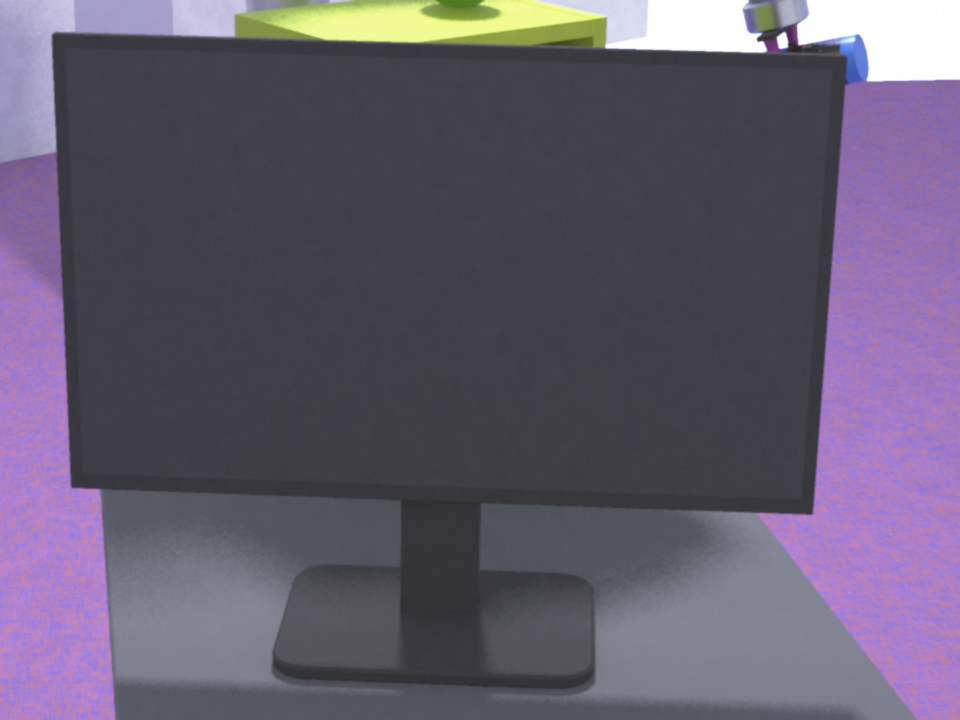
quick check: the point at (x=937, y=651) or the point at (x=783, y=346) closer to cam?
The point at (x=783, y=346).
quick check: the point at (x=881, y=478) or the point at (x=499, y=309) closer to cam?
The point at (x=499, y=309).
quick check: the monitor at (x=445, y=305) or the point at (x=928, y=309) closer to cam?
The monitor at (x=445, y=305).
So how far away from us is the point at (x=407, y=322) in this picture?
1.5 m.
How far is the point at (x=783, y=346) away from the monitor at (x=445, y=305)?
0.2 m.
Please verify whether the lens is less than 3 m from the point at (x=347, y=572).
Yes.
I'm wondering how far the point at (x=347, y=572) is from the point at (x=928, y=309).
3.2 m.
